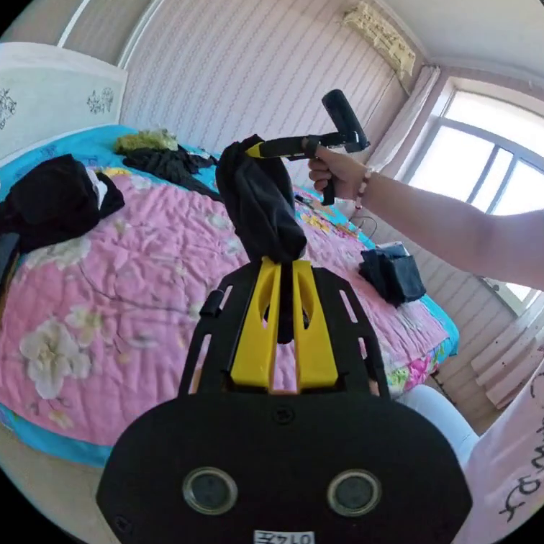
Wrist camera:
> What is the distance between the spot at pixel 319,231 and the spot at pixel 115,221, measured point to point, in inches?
That's roughly 55.2 in.
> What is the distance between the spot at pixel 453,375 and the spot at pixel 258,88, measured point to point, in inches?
That's roughly 174.3 in.
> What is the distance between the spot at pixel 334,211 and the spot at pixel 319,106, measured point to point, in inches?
That's roughly 62.7 in.
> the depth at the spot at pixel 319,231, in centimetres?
It's about 160.7 cm away.
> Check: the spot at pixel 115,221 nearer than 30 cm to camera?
No.
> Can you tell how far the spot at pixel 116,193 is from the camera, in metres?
The camera is 0.659 m from the spot at pixel 116,193.
